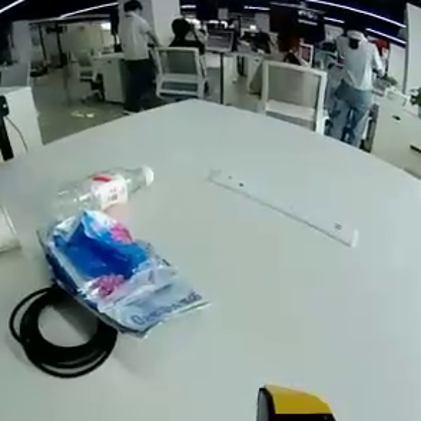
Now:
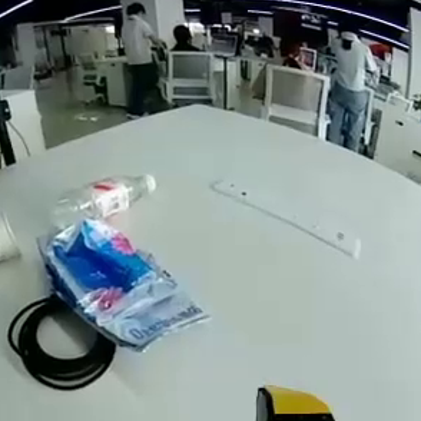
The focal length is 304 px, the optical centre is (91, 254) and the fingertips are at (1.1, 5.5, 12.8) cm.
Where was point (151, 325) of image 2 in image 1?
[151, 311]
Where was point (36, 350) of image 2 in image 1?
[38, 338]
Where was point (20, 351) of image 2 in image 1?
[22, 340]
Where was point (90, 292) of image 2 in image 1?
[91, 280]
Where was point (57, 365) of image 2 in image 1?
[59, 353]
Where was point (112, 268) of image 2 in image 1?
[112, 256]
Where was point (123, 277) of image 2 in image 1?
[124, 263]
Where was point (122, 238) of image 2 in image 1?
[121, 228]
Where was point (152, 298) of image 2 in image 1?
[153, 285]
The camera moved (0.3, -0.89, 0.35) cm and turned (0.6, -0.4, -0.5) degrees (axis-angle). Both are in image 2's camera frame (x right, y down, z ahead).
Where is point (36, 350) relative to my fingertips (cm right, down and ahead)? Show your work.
Same point in image 1: (38, 338)
Lens distortion: small
Without the rotation = (38, 338) rotated by (-0.6, 0.4, 0.5) degrees = (39, 341)
Parallax in y = 341 − 350 = -9 px, too small to triangulate
Depth by eye ≈ 29.1 cm
Right of the camera ≈ -5.6 cm
Down from the camera ≈ 9.6 cm
Offset = (right, down, depth) − fingertips = (-5.6, 9.6, 29.1) − (1.1, 5.5, 12.8) = (-6.7, 4.1, 16.3) cm
Is that point where the fingertips would close? no
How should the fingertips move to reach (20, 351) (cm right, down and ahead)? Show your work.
Same point in image 1: (22, 340)
Lens distortion: small
Without the rotation = (22, 340) rotated by (-0.6, 0.4, 0.5) degrees = (23, 343)
Parallax in y = 343 − 351 = -8 px, too small to triangulate
Depth by eye ≈ 29.4 cm
Right of the camera ≈ -7.3 cm
Down from the camera ≈ 9.9 cm
Offset = (right, down, depth) − fingertips = (-7.3, 9.9, 29.4) − (1.1, 5.5, 12.8) = (-8.4, 4.4, 16.6) cm
Is that point where the fingertips would close? no
